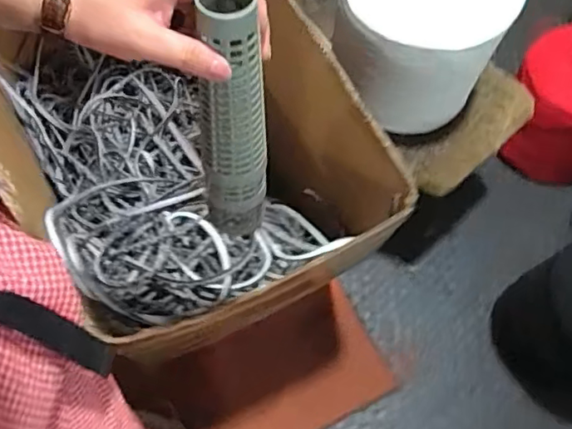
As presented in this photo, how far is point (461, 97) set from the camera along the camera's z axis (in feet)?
2.955

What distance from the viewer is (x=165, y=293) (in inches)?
32.63

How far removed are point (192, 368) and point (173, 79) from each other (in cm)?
56.8

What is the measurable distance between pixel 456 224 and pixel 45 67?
94.1 centimetres

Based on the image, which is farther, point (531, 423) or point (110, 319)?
point (531, 423)

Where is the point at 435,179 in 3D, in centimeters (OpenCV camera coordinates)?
(25.1, -6.0, 98.0)

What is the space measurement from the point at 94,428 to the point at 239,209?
32.6 cm

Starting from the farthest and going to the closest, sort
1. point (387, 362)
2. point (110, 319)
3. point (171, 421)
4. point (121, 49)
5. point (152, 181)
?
point (387, 362)
point (171, 421)
point (152, 181)
point (110, 319)
point (121, 49)

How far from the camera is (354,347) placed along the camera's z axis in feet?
4.011

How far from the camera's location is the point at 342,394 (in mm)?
1194

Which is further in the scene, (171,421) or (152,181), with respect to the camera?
(171,421)

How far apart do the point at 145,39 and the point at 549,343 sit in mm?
1127

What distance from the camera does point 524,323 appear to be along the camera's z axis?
1236 mm

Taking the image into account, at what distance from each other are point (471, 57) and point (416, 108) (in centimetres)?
15.1

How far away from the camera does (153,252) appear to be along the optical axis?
834 mm

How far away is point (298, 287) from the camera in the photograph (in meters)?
0.832

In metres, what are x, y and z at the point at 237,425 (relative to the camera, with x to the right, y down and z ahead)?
(-0.099, 0.416, 1.154)

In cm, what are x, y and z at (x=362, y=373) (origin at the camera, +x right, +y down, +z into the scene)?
(15.4, 32.5, 120.7)

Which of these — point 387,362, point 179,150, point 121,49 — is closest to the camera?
point 121,49

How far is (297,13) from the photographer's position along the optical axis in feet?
2.500

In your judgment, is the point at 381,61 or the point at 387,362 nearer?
the point at 381,61

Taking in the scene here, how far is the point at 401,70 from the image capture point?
83.3cm

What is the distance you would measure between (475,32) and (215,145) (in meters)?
0.499
